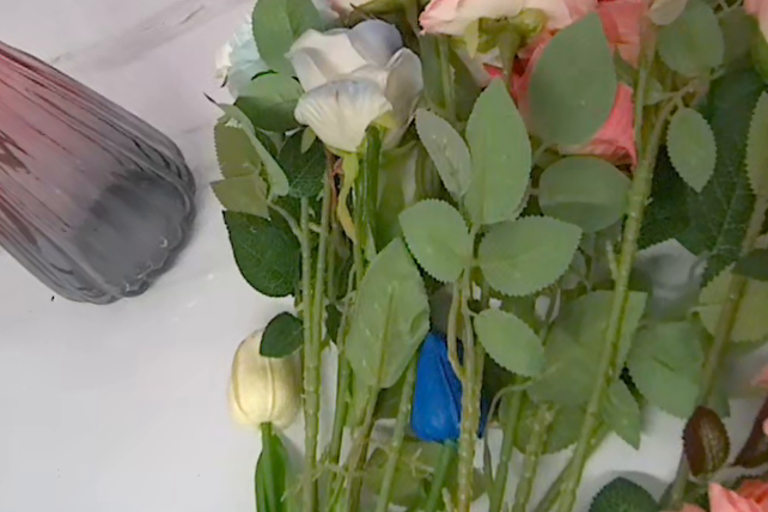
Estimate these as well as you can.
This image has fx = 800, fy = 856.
Operator: If something were placed exactly halfway between the white flower at (357, 68) and the pink-grey vase at (61, 174), would it appear to the right of the white flower at (357, 68)?
Robot: no
Operator: Always grabbing the leftmost remaining item in view, which of the pink-grey vase at (61, 174) or the deep blue tulip at (437, 413) gets picked second?
Robot: the deep blue tulip
